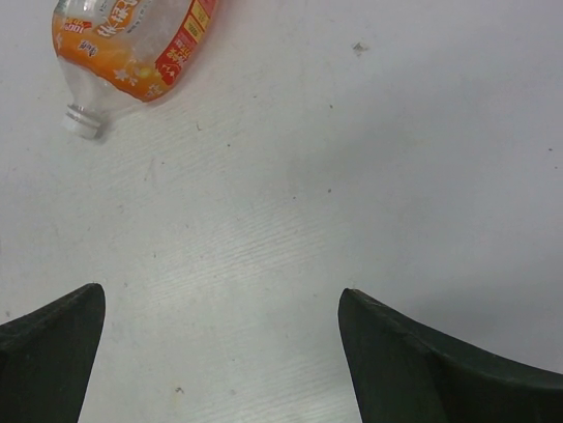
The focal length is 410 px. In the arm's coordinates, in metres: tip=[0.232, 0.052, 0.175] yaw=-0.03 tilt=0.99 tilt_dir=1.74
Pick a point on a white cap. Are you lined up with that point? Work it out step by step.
White cap: pixel (77, 121)
Where the gripper would land if lowered vertically: (289, 289)
Offset right in the picture ~ -0.177 m
Offset up in the picture ~ 0.142 m
Picture right, in the arm's axes = (cos(yaw), sin(yaw)) = (cos(-0.03), sin(-0.03)) = (1.000, -0.030)
Picture up, in the arm's axes = (-sin(yaw), cos(yaw)) = (0.030, 1.000)
Move = offset right * picture right + offset up * picture up = -0.177 * (1.000, -0.030) + 0.142 * (0.030, 1.000) = (-0.173, 0.147) m
Target = tip + move = (0.232, 0.052) + (-0.173, 0.147) = (0.059, 0.199) m
Distance to move = sqrt((-0.173)**2 + 0.147**2) = 0.227 m
Lined up (within 0.02 m)? 0.227 >= 0.02, so no
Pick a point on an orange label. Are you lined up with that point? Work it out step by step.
Orange label: pixel (97, 49)
Where the gripper would land if lowered vertically: (289, 289)
Offset right in the picture ~ -0.140 m
Offset up in the picture ~ 0.186 m
Picture right, in the arm's axes = (cos(yaw), sin(yaw)) = (cos(-0.03), sin(-0.03)) = (1.000, -0.030)
Picture up, in the arm's axes = (-sin(yaw), cos(yaw)) = (0.030, 1.000)
Move = offset right * picture right + offset up * picture up = -0.140 * (1.000, -0.030) + 0.186 * (0.030, 1.000) = (-0.134, 0.190) m
Target = tip + move = (0.232, 0.052) + (-0.134, 0.190) = (0.098, 0.242) m
Distance to move = sqrt((-0.134)**2 + 0.190**2) = 0.232 m
Lined up (within 0.02 m)? 0.232 >= 0.02, so no
